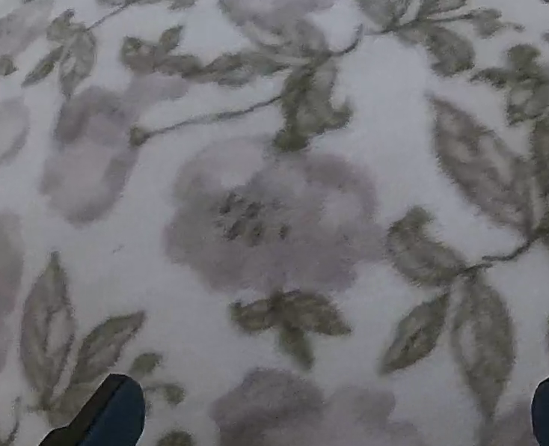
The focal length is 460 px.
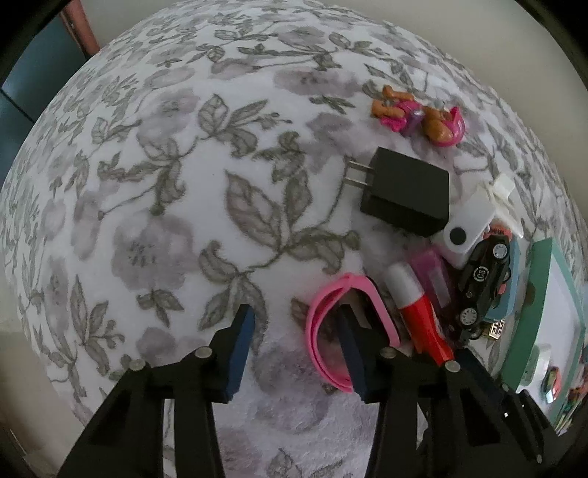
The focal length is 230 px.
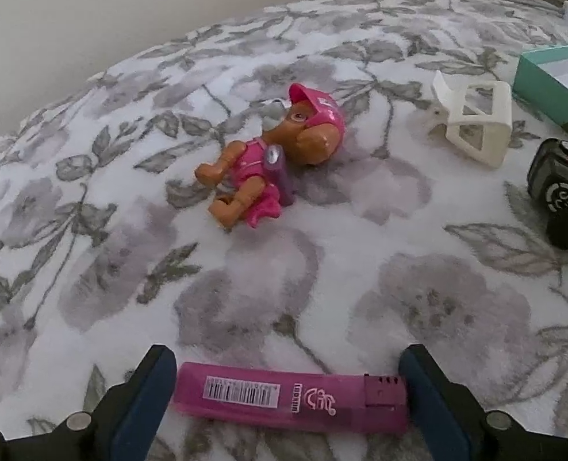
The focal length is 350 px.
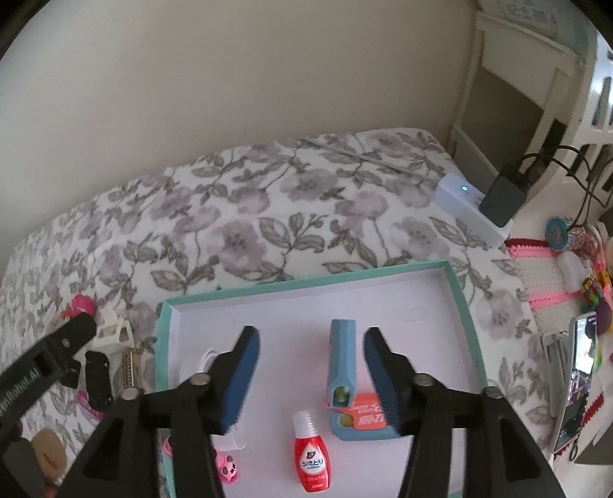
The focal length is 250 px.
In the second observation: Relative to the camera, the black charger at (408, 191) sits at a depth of 4.4 inches.
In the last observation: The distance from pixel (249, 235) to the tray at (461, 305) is 9.5 inches.
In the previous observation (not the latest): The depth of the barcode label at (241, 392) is 4.2 inches.
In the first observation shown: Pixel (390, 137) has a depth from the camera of 6.2 inches.
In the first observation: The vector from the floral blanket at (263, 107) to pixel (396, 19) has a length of 2.7 inches.
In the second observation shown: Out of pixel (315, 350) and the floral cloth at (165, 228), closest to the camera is pixel (315, 350).
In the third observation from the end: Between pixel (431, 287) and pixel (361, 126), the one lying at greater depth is pixel (361, 126).
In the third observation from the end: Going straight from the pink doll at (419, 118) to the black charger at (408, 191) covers 2.9 inches.
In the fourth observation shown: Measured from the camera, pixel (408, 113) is 16.2 inches away.
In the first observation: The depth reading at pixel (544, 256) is 5.2 inches.
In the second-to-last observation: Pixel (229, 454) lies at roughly 4.0 inches from the camera.
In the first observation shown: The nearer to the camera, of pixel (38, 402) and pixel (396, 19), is pixel (38, 402).
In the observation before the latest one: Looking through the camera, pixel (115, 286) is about 6.0 inches away.
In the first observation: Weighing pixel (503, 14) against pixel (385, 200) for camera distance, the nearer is pixel (385, 200).
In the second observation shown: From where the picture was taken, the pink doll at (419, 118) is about 5.0 inches away.
